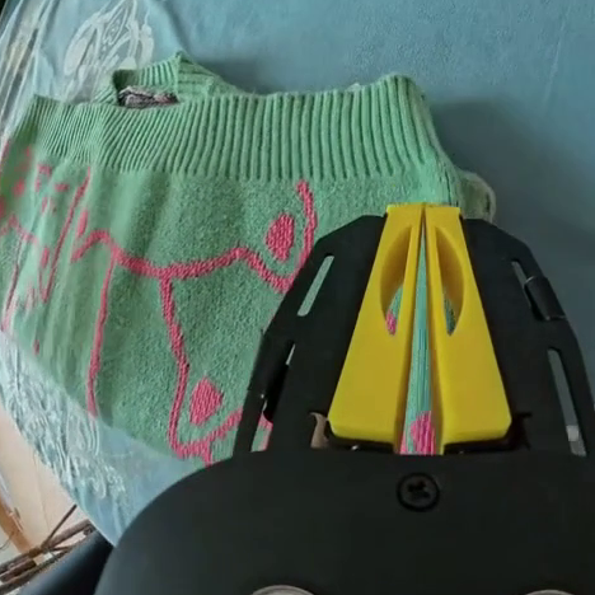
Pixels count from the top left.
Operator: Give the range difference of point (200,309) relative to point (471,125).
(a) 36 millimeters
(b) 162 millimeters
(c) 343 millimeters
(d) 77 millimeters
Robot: d
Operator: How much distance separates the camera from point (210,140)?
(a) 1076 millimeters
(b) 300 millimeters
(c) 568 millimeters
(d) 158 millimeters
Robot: b
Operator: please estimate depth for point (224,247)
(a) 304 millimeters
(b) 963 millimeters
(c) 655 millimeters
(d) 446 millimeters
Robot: a
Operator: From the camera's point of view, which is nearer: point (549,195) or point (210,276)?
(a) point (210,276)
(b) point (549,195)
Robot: b
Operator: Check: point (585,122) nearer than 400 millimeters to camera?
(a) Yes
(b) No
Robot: a
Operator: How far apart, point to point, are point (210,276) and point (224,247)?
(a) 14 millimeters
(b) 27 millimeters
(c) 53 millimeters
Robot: b
